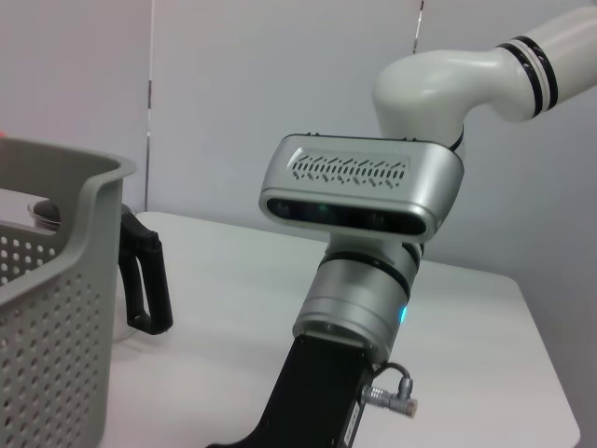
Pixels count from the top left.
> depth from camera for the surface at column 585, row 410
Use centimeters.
85.6 cm.
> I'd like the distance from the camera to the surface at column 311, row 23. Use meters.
0.787 m.
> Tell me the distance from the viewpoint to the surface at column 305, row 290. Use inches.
26.4 in.
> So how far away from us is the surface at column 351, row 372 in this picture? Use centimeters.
30.2 cm.
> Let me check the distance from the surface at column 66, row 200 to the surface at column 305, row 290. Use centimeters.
34.7 cm.
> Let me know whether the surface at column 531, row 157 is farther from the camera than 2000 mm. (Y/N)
N.
